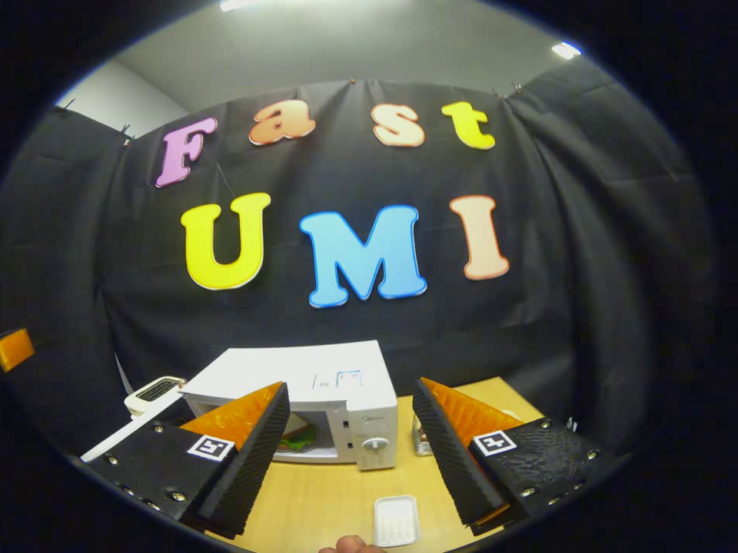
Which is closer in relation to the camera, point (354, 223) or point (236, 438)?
point (236, 438)

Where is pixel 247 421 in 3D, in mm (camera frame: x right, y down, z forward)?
(-55, 78, 86)

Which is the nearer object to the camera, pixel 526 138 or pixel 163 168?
pixel 163 168

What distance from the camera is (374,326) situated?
0.686m

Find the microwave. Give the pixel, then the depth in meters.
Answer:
[347, 399], 0.338 meters

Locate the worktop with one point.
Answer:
[331,508]

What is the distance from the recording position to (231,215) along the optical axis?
0.622 m

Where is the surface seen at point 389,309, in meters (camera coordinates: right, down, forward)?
(0.059, 0.107, 0.690)

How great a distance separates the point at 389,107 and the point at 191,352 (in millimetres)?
1190

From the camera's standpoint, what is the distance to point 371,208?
26.89 inches

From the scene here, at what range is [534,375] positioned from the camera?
0.666 metres

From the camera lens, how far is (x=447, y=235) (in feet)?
2.336

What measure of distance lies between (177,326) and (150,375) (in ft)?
0.864

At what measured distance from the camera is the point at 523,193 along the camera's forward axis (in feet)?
2.394

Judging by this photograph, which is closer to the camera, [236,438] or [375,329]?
[236,438]

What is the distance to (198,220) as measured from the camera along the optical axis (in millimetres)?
600

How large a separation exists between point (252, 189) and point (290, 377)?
23.36 inches

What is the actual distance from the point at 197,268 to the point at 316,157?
1.723 feet

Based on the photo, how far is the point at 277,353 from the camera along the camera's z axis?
1.772ft
